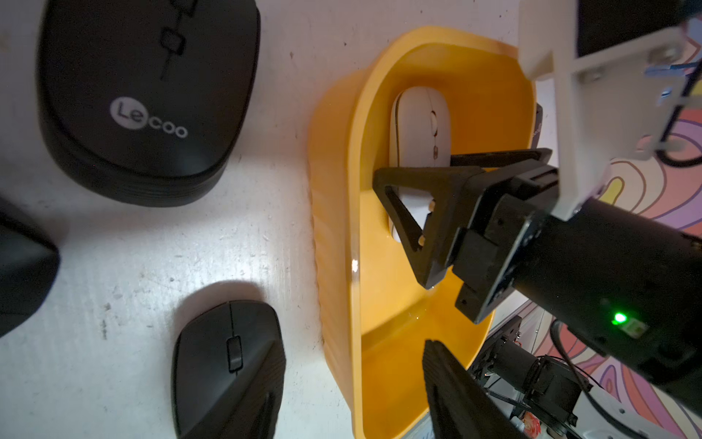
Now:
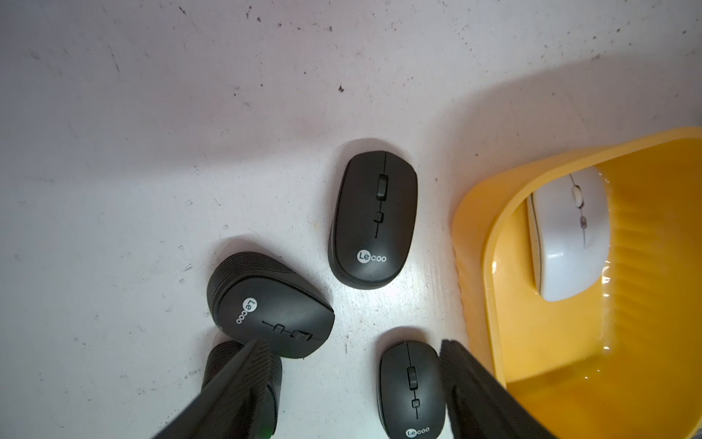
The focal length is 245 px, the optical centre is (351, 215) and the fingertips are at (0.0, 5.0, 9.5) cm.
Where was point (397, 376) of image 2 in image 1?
[209, 356]
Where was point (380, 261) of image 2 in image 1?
[172, 134]
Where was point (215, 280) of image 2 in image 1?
out of view
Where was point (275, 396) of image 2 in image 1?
out of view
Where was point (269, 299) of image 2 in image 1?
out of view
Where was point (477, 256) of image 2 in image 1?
[339, 156]
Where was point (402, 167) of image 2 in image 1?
out of view
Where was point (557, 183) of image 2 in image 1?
[418, 99]
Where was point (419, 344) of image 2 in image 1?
[252, 303]
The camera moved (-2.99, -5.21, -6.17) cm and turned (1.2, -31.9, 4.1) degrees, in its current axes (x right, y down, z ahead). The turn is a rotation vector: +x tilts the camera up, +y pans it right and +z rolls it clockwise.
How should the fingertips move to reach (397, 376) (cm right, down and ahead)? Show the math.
In image 1: (209, 356)
Lens distortion: small
With the camera's turn undone = (209, 356) rotated by (-1.2, 31.9, -4.1) degrees = (367, 349)
Parallax in x = 367 - 397 = -30 px
Pixels from centre = 367 - 351 = 16 px
Depth = (focal length * move right - pixels from centre * move ahead) / parallax = (245 * (-2.99) - 16 * (-6.17)) / (-30) = (-732.55 - (-98.72)) / (-30) = -633.83 / (-30) = 21.1 cm
Right of the camera ≈ 4.0 cm
Down from the camera ≈ 12.9 cm
Offset = (right, down, depth) - fingertips = (4.0, 12.9, 21.1) - (0.0, 5.0, 9.5) = (4.0, 7.9, 11.6) cm
Would the fingertips close on that exact spot? no
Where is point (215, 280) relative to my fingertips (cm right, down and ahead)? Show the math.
In image 1: out of view, so can't triangulate
Depth by eye ≈ 17.3 cm
Right of the camera ≈ -9.6 cm
Down from the camera ≈ 4.2 cm
Offset = (right, down, depth) - fingertips = (-9.6, 4.2, 17.3) - (0.0, 5.0, 9.5) = (-9.6, -0.8, 7.8) cm
Would the fingertips close on that exact spot? no
